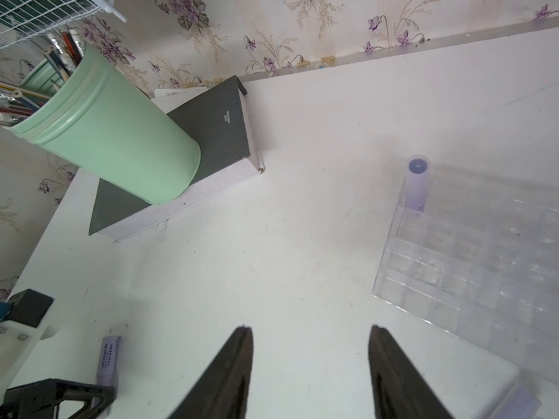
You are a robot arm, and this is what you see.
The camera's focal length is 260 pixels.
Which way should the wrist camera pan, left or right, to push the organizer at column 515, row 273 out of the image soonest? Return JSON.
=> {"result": "left"}
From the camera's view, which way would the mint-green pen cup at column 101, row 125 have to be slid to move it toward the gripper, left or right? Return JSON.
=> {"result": "right"}
